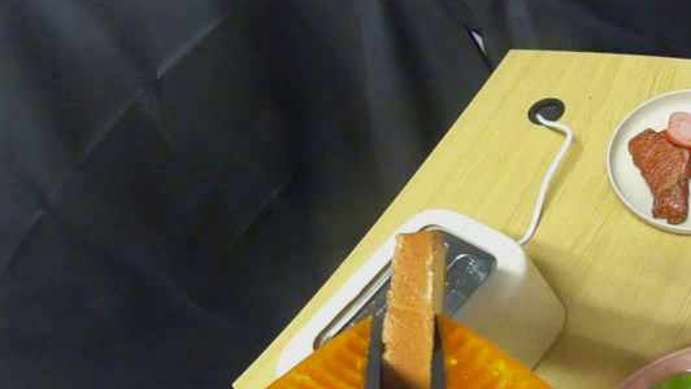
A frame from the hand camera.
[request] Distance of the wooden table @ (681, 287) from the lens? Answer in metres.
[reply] Around 0.308 m
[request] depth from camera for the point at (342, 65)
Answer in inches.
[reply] Around 40.0 in
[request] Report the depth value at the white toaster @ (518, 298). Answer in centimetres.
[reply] Around 26.8 cm
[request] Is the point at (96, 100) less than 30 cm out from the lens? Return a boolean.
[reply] False
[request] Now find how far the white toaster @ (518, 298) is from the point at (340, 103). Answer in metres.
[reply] Around 0.866 m
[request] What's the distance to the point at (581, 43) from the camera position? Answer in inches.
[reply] Around 32.6 in
